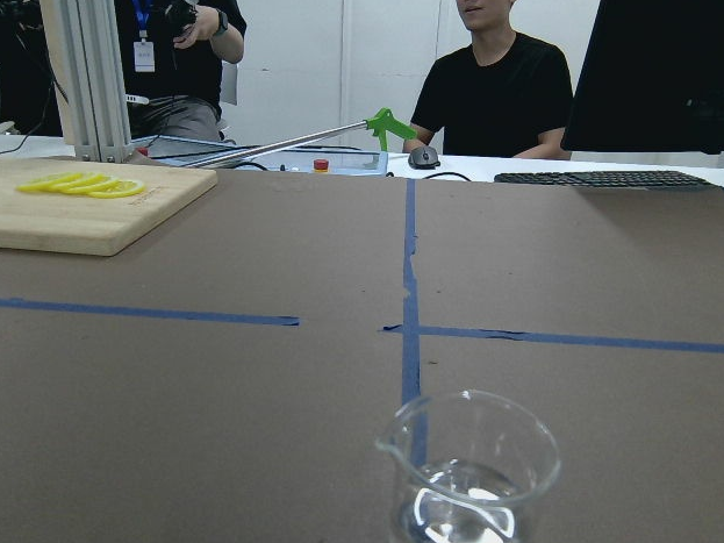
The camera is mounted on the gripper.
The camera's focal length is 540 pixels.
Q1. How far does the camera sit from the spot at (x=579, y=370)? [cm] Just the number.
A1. 30.8

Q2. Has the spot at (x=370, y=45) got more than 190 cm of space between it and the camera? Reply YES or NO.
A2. YES.

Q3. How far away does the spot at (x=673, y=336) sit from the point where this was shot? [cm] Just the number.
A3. 34.9

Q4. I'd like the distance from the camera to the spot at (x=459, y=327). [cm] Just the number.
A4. 35.0

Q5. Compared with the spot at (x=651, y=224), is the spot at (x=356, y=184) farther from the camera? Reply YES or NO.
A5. YES.

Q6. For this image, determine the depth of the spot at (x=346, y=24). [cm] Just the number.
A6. 239.1

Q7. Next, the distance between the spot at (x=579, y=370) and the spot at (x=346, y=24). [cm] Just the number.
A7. 238.9

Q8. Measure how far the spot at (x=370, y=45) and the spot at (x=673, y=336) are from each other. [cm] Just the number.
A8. 233.2

